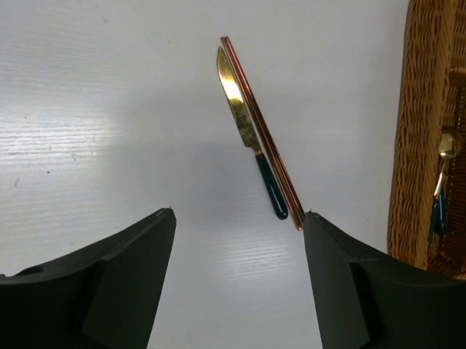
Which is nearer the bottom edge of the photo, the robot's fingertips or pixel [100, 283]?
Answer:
pixel [100, 283]
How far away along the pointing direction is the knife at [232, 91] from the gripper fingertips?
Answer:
19.0cm
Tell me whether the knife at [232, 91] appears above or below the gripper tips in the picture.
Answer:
above
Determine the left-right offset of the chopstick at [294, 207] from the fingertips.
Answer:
right: 5.8cm
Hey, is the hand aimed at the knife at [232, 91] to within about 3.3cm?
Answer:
no
